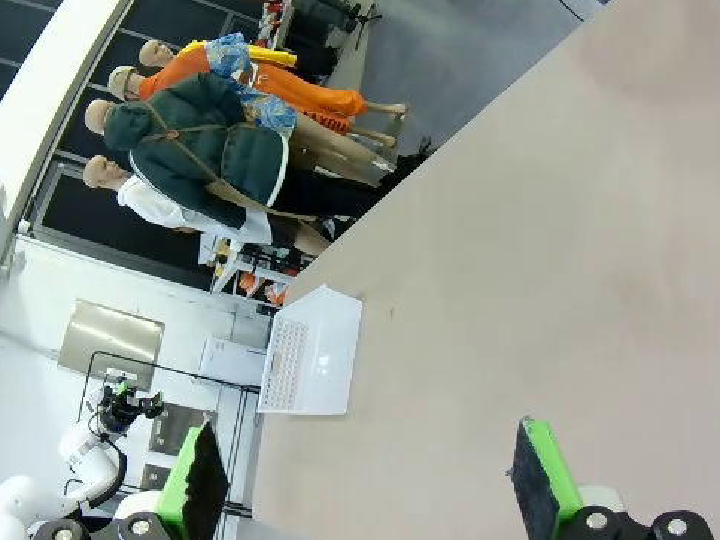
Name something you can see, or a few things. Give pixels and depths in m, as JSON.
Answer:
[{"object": "basket", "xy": [285, 364], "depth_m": 1.024}]

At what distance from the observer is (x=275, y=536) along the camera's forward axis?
315.0 cm

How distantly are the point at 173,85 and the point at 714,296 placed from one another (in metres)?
2.275

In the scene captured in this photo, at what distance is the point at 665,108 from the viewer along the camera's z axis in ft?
1.373

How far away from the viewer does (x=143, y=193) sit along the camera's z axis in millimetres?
2322

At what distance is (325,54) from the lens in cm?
524.3

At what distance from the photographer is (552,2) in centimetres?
209.5

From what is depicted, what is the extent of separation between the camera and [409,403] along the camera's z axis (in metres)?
0.681

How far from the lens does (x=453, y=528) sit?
521 mm

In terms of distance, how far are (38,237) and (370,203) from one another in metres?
2.968

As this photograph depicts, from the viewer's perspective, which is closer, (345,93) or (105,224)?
(345,93)

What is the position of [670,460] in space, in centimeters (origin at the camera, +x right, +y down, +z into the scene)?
(22.3, 13.8, 33.0)

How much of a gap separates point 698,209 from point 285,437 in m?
0.893

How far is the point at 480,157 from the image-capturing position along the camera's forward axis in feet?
2.267

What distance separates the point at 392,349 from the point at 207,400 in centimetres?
358.2

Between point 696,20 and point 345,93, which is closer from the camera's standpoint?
point 696,20

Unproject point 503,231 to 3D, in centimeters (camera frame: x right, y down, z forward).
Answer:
(16.3, -4.3, 60.3)

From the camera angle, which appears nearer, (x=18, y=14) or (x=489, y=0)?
(x=489, y=0)
